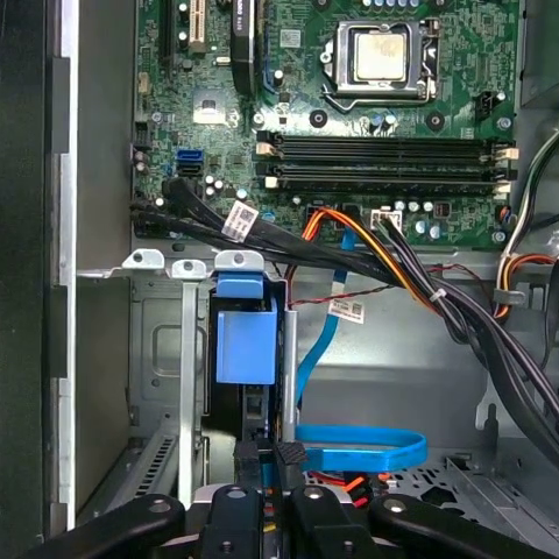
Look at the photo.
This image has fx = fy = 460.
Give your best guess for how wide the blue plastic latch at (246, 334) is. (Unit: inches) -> ~0.8 in.
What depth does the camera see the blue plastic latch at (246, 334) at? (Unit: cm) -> ~16.6 cm.
